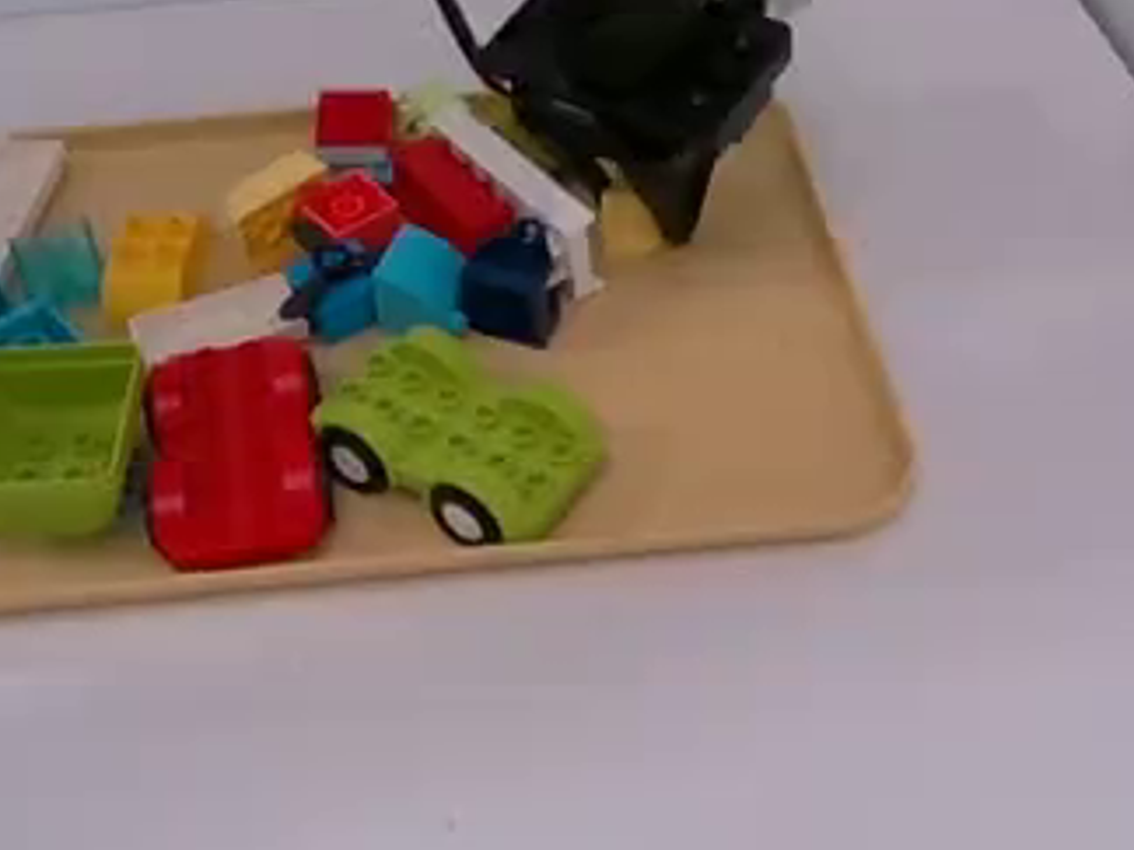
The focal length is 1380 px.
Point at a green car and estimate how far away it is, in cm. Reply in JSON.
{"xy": [418, 421], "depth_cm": 48.5}
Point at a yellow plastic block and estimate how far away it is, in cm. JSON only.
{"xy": [264, 201], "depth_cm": 56.1}
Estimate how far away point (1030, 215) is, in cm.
59.5
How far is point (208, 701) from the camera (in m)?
0.437
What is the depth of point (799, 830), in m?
0.402
